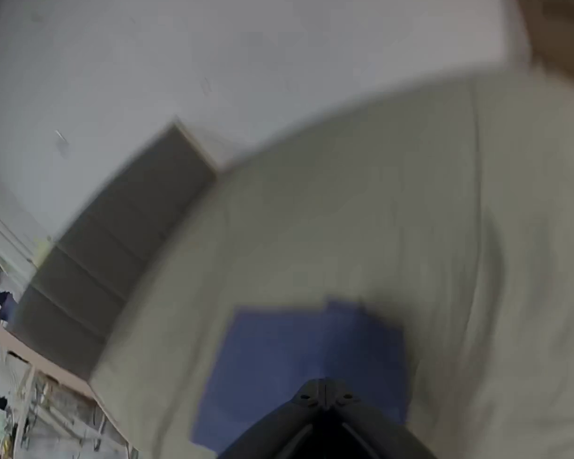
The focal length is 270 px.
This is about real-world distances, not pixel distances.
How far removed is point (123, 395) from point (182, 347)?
252mm

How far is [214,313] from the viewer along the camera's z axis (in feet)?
1.361

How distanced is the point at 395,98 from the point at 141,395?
0.850 m

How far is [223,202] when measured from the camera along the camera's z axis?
77.9cm

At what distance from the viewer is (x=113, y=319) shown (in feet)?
2.547

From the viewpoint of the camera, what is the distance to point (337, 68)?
2.964ft

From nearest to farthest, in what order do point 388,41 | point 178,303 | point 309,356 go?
point 309,356
point 178,303
point 388,41

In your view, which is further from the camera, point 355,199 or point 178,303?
point 178,303

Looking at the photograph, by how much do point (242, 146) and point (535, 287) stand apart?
1.306 metres

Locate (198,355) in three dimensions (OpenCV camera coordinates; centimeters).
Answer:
(-14.3, 18.8, 36.9)

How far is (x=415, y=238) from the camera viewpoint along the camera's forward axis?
0.859 ft

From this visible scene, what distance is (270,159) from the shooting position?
2.511ft

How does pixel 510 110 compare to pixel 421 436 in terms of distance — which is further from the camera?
pixel 510 110

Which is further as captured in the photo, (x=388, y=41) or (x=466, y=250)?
(x=388, y=41)

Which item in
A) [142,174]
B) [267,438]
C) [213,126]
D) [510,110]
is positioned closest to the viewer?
[267,438]

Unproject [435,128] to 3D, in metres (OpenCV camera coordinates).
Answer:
(0.237, -0.178, 0.379)

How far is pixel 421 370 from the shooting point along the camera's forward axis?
17.0 centimetres

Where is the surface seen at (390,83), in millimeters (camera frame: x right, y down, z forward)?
(278, -434, 664)

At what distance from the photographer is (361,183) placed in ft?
1.288

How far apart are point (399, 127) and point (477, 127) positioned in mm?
152

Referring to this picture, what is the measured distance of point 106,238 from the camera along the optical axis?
2.736 ft

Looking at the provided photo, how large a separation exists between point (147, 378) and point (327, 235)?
17.32 inches

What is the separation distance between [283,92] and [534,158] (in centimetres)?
100.6
